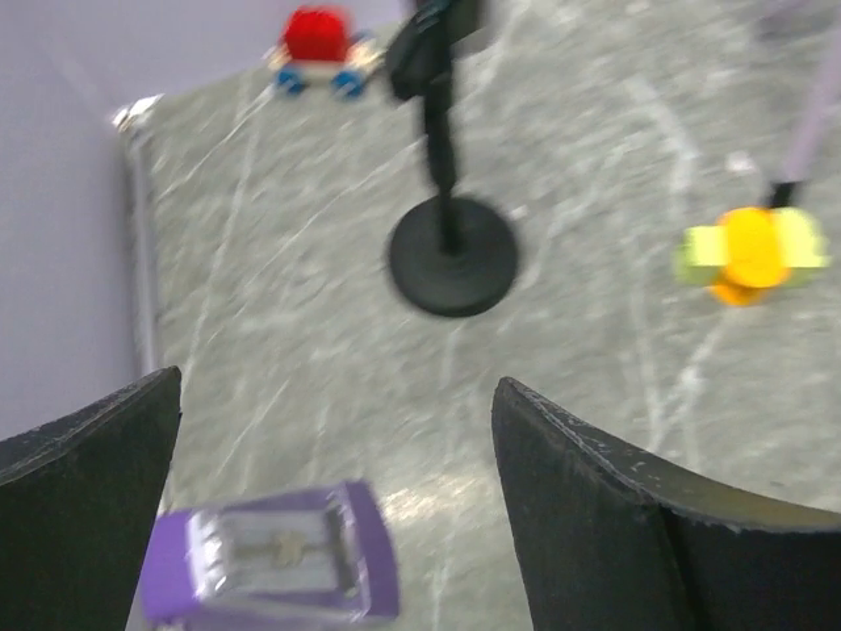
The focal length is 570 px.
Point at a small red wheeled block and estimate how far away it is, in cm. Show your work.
Pixel: (319, 55)
Opposite edges: (284, 33), (366, 81)
Size in pixels = sqrt((366 - 284)**2 + (81 - 33)**2) = 95 px
Actual size ~ 8.9 cm
Depth = focal length * actual size / size in pixels = 570 * 8.9 / 95 = 53.4 cm
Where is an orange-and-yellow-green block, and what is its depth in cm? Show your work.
Pixel: (756, 253)
Opposite edges: (731, 210), (765, 292)
Size in pixels = sqrt((765 - 731)**2 + (292 - 210)**2) = 89 px
Actual size ~ 6.3 cm
Depth = focal length * actual size / size in pixels = 570 * 6.3 / 89 = 40.3 cm
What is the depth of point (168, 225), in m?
0.55
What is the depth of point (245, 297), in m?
0.50
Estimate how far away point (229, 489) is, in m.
0.43
